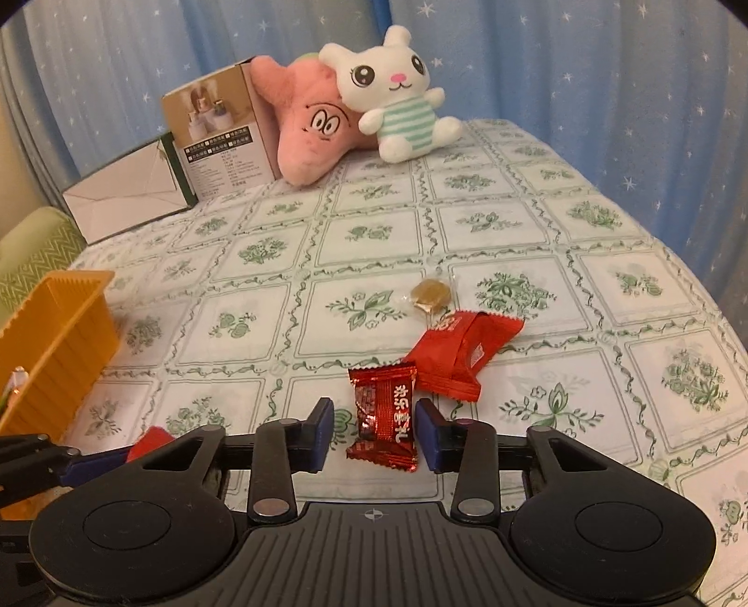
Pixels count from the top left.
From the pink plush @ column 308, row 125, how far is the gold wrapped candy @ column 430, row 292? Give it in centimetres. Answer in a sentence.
The pink plush @ column 308, row 125 and the gold wrapped candy @ column 430, row 292 sit about 31.5 cm from each other.
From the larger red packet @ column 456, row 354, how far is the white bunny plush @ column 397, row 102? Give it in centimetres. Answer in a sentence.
The larger red packet @ column 456, row 354 and the white bunny plush @ column 397, row 102 sit about 33.5 cm from each other.
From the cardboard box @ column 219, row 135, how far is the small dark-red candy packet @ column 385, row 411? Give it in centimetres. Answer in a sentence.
The cardboard box @ column 219, row 135 and the small dark-red candy packet @ column 385, row 411 sit about 44.1 cm from each other.
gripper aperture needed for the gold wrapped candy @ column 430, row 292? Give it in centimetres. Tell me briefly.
The gold wrapped candy @ column 430, row 292 measures 2.4 cm across.
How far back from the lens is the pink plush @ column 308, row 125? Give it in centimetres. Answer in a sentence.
The camera sees the pink plush @ column 308, row 125 at a depth of 39.4 cm.
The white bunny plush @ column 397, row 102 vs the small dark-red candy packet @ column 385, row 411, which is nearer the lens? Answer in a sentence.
When the white bunny plush @ column 397, row 102 and the small dark-red candy packet @ column 385, row 411 are compared by distance to the camera, the closer is the small dark-red candy packet.
